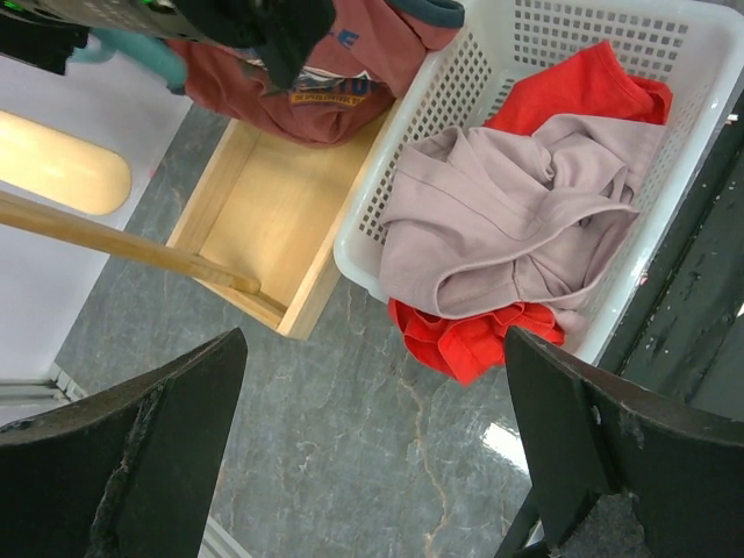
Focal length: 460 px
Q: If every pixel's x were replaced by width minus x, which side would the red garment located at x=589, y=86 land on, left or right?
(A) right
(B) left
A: B
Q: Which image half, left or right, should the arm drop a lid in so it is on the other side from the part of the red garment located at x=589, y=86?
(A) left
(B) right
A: A
